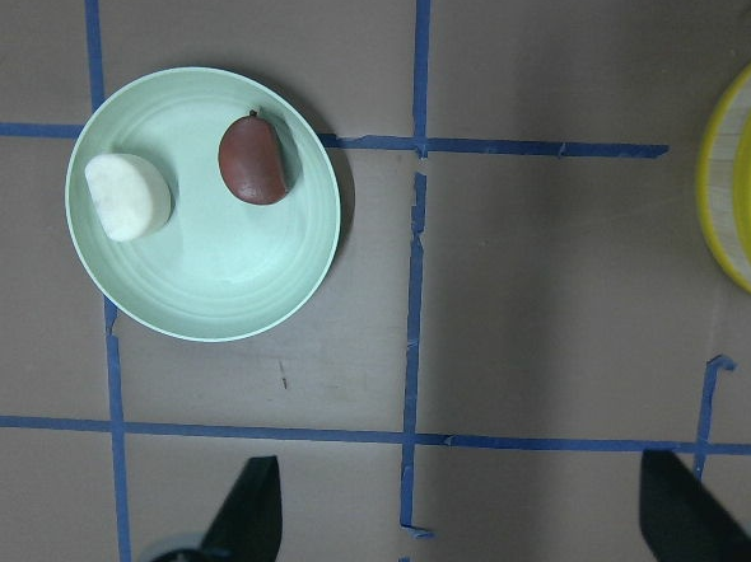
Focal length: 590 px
Prompt: Is the plate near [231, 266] to the gripper's left or to its right?
Response: left

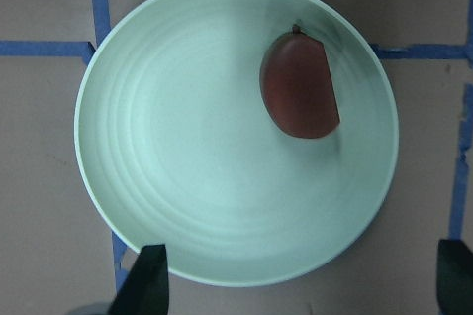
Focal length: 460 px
Prompt: Is the plate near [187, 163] to the gripper's left or to its right?
Response: left

